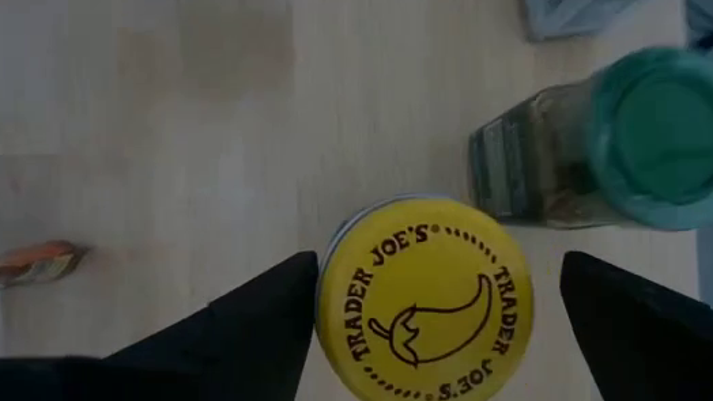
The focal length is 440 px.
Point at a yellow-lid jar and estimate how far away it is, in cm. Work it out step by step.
Pixel: (425, 305)
Edges: (317, 309), (532, 309)
Size in the image = 532 − 317 = 215 px
True size ≈ 4.7 cm
Depth = focal length × true size / size in the image = 440 × 4.7 / 215 = 9.6 cm
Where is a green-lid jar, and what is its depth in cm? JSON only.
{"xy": [667, 127], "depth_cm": 10.8}
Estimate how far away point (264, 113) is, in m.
0.338
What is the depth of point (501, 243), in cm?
9.7
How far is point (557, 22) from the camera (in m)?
0.196
